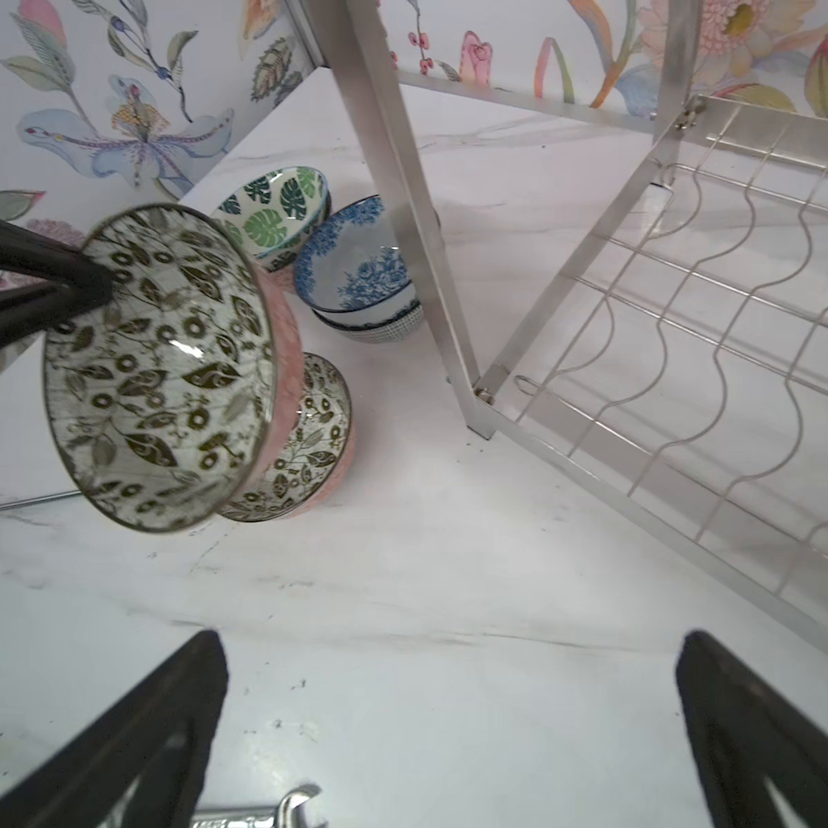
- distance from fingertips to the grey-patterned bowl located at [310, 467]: 9in.
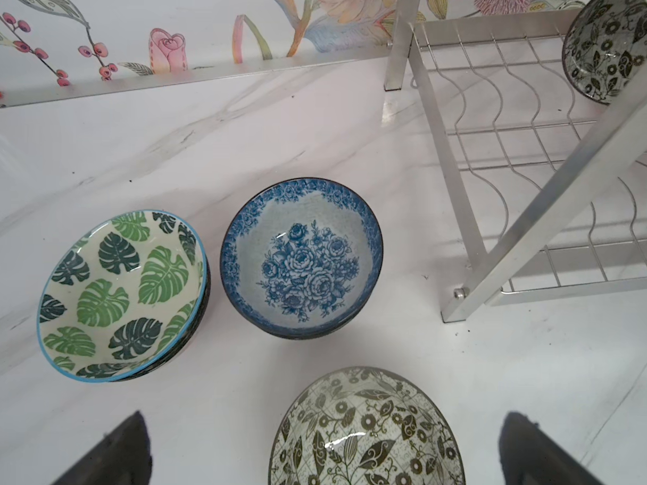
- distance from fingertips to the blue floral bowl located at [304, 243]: 8in.
